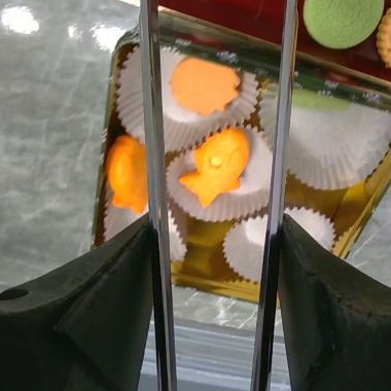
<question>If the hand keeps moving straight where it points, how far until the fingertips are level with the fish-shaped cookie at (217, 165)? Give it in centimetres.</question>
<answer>~9.5 cm.</answer>
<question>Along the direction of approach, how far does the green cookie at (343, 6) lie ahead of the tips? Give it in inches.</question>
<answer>~5.3 in.</answer>
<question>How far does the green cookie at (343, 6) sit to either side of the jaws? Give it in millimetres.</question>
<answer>Right by 68 mm.</answer>
